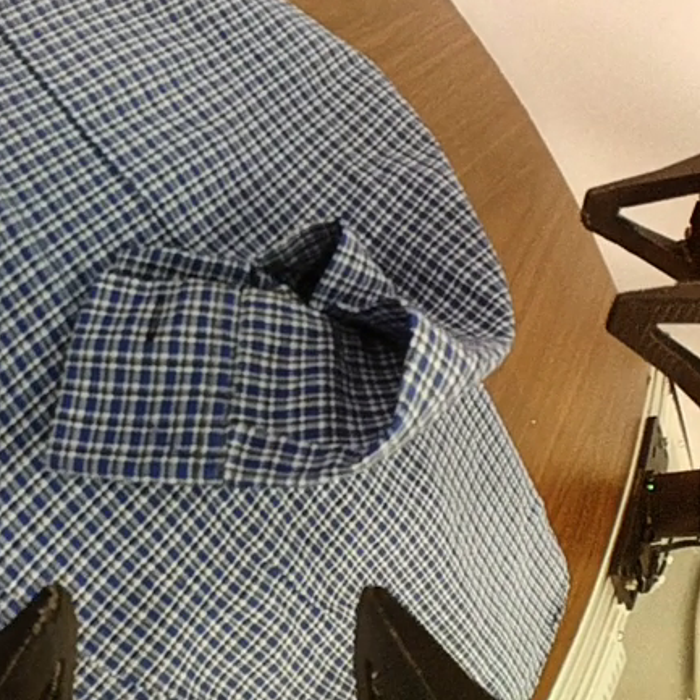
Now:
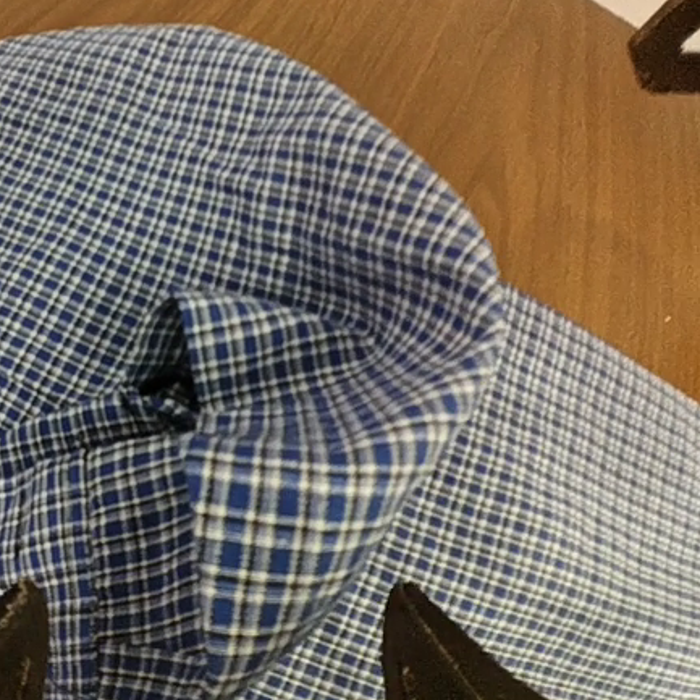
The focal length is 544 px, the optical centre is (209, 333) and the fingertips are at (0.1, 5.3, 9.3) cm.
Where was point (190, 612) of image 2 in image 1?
[314, 416]
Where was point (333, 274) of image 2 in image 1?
[401, 266]
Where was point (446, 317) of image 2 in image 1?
[476, 320]
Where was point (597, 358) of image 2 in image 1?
[489, 416]
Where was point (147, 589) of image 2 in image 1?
[274, 396]
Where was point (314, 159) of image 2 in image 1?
[422, 194]
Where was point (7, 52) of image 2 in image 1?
out of view
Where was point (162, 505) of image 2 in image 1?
[295, 345]
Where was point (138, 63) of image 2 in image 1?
[324, 57]
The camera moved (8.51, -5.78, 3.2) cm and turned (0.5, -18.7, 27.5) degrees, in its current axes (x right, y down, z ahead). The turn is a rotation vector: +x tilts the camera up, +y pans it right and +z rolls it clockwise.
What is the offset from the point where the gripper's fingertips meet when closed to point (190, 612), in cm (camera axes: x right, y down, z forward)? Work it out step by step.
Match in image 1: (314, 416)
Lens distortion: significant, but it mostly cancels in the depth
With the camera's turn undone = (314, 416) rotated by (-0.5, 18.7, -27.5) degrees = (545, 320)
Parallax in x = 545 - 190 = 355 px
Pixels from centre = 545 - 209 = 336 px
Depth = (focal length * move right - pixels from centre * move ahead) / parallax = (544 * 8.51 - 336 * 3.2) / 355 = (4629.44 - 1075.2) / 355 = 3554.24 / 355 = 10.0 cm
Right of the camera ≈ -0.4 cm
Down from the camera ≈ 5.6 cm
From the fingertips = (right, down, depth) - fingertips = (-0.4, 5.6, 10.0) - (0.1, 5.3, 9.3) = (-0.5, 0.3, 0.7) cm
Is that point where the fingertips would close? yes
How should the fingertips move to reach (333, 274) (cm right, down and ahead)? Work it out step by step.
Match in image 1: (401, 266)
Lens distortion: small
With the camera's turn undone = (401, 266) rotated by (-0.5, 18.7, -27.5) degrees = (561, 117)
Parallax in x = 561 - 333 = 228 px
Pixels from centre = 561 - 209 = 352 px
Depth = (focal length * move right - pixels from centre * move ahead) / parallax = (544 * 8.51 - 352 * 3.2) / 228 = (4629.44 - 1126.4) / 228 = 3503.04 / 228 = 15.4 cm
Right of the camera = (x - centre x) * depth / focal length = (333 - 209) * 15.4 / 544 = 3.5 cm
Down from the camera = (y - centre y) * depth / focal length = (274 - 333) * 15.4 / 544 = -1.7 cm
From the fingertips = (right, down, depth) - fingertips = (3.5, -1.7, 15.4) - (0.1, 5.3, 9.3) = (3.4, -7.0, 6.1) cm
Is that point where the fingertips would close? no
